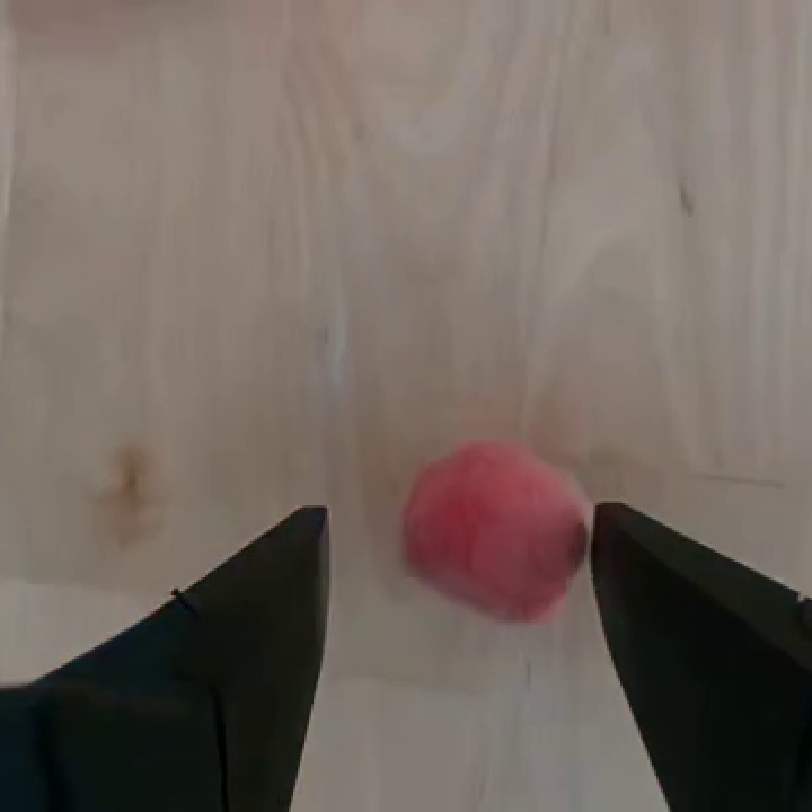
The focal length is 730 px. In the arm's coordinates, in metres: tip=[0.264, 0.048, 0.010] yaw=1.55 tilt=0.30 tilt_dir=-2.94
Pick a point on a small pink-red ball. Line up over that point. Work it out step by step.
Small pink-red ball: pixel (497, 531)
Spot straight below the gripper: (458, 520)
Offset right in the image ~ 0.007 m
Offset up in the image ~ -0.002 m
Image right, in the arm's axes = (cos(yaw), sin(yaw)) = (cos(1.55), sin(1.55)) = (0.021, 1.000)
Image up, in the arm's axes = (-sin(yaw), cos(yaw)) = (-1.000, 0.021)
Move = offset right * image right + offset up * image up = 0.007 * (0.021, 1.000) + (-0.002) * (-1.000, 0.021) = (0.002, 0.007) m
Goal = tip + move = (0.264, 0.048) + (0.002, 0.007) = (0.266, 0.055) m
Distance to move = sqrt(0.002**2 + 0.007**2) = 0.007 m
Lined up before moving (within 0.02 m)? 0.007 < 0.02, so yes
